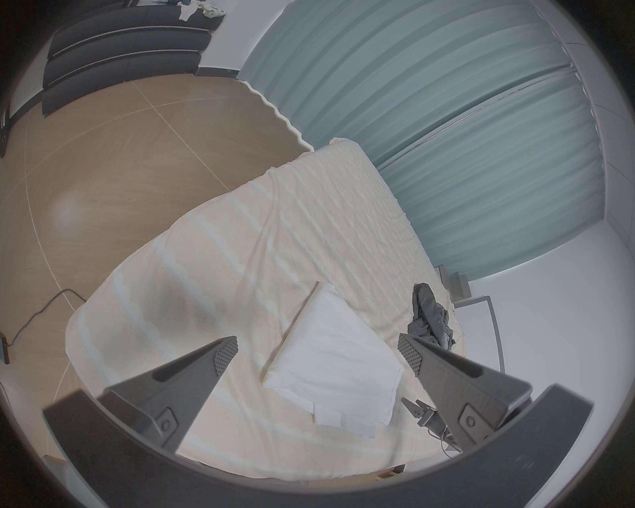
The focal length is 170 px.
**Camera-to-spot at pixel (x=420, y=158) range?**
45.2 in

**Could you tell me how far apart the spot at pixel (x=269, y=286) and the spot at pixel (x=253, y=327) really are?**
2.9 in

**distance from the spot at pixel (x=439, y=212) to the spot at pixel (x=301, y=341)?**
66.7 in

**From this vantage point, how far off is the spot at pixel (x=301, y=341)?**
9.7 in

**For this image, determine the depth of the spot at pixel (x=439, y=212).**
53.7 in

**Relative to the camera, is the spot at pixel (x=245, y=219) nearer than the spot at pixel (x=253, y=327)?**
no

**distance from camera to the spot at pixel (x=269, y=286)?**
10.9 in

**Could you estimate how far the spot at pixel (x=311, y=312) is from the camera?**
11.1 in

